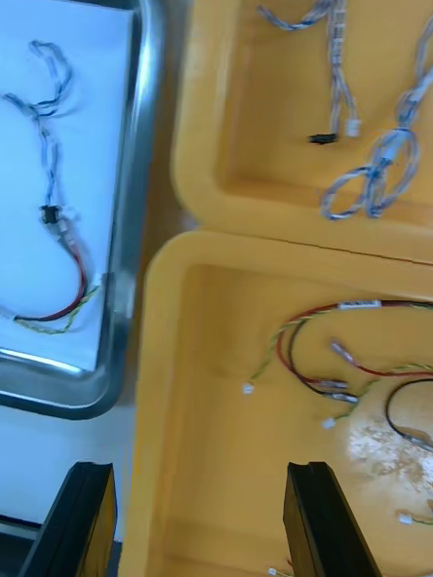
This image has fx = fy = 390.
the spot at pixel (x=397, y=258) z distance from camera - 0.161 meters
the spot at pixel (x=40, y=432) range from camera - 0.288 meters
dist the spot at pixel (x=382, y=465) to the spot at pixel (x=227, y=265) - 0.202 meters
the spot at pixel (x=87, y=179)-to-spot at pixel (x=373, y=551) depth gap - 0.077 meters
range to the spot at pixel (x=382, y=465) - 0.270 meters
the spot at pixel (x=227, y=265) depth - 0.165 meters
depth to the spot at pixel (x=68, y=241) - 0.231 meters
